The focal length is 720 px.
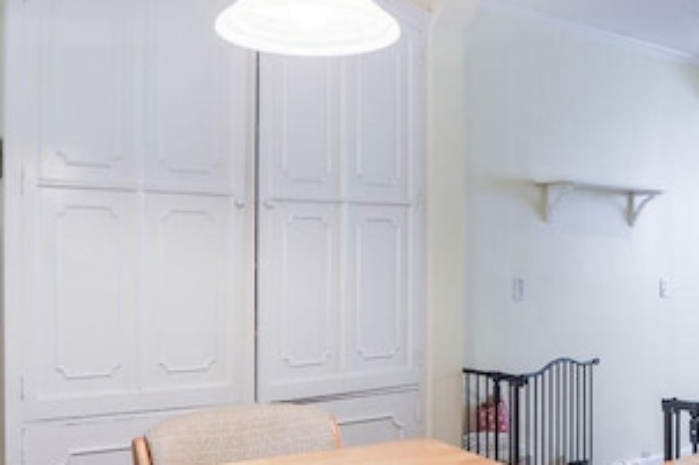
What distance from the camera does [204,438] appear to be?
1747mm

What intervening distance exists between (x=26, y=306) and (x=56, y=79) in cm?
73

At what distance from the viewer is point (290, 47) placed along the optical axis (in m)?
1.47

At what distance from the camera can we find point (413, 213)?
9.71 ft

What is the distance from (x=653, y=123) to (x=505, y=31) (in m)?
1.25

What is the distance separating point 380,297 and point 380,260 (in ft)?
0.49

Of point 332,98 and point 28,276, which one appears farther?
point 332,98

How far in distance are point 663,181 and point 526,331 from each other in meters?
1.43

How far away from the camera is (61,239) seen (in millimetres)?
2319

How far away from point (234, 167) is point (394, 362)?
1011 millimetres

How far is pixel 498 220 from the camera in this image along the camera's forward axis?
371 cm

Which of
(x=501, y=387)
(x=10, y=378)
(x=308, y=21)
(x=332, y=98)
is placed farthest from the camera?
(x=501, y=387)

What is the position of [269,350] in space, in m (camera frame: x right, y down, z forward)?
(-0.29, 0.44, 2.64)

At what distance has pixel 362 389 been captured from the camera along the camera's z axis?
2808 mm

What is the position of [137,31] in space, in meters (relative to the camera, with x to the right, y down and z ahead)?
(-0.71, -0.67, 2.46)

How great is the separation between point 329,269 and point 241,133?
61 centimetres

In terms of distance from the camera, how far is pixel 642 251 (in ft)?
14.1

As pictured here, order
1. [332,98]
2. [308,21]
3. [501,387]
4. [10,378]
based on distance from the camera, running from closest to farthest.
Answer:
[308,21] → [10,378] → [332,98] → [501,387]

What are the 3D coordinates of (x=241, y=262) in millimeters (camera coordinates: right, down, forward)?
(-388, 112, 2603)

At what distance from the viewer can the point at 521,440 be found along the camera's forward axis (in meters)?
3.65

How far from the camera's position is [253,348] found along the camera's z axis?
261 centimetres

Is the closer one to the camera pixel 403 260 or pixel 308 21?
pixel 308 21

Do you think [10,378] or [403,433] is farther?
[403,433]
